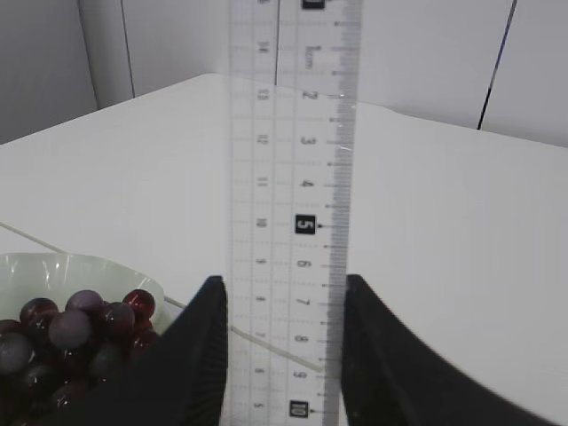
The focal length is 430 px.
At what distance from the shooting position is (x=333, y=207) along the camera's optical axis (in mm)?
104

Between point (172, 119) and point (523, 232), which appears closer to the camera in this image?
point (523, 232)

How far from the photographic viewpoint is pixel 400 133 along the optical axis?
694 millimetres

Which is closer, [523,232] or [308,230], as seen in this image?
[308,230]

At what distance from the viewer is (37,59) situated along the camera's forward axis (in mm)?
1004

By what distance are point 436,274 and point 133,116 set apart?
54.8 centimetres

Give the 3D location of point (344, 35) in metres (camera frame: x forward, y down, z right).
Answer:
(0.096, -0.035, 0.013)

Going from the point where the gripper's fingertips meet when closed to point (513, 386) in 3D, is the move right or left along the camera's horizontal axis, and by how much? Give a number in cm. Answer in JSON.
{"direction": "right", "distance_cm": 15.8}

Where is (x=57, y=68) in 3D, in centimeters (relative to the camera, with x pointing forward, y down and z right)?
(105.3, -30.7, -54.8)

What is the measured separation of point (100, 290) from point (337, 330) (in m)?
0.257

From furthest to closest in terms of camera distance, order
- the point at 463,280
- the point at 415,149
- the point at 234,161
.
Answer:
the point at 415,149 → the point at 463,280 → the point at 234,161

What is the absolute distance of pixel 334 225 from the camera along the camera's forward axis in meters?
0.105

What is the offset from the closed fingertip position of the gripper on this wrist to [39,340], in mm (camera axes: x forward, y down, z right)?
(100, 47, -123)

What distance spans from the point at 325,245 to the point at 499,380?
271 mm

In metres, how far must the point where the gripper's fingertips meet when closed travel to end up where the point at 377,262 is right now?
0.309

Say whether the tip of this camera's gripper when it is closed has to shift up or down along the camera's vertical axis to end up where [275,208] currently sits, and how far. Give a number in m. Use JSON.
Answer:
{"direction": "up", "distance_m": 0.023}

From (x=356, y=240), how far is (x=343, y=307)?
0.344 metres

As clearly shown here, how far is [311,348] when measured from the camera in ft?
0.368

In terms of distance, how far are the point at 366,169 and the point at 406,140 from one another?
0.421 feet

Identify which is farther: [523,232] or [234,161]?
[523,232]

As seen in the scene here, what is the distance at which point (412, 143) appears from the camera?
661mm

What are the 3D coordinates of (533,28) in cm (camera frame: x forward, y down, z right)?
(64.7, -24.8, 36.5)

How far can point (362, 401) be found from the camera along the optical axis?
0.091 metres

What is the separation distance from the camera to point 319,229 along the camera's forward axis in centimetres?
10.5

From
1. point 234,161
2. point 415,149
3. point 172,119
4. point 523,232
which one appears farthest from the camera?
point 172,119

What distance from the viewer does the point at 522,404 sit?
0.292 meters

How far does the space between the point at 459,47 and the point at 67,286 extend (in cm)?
65.7
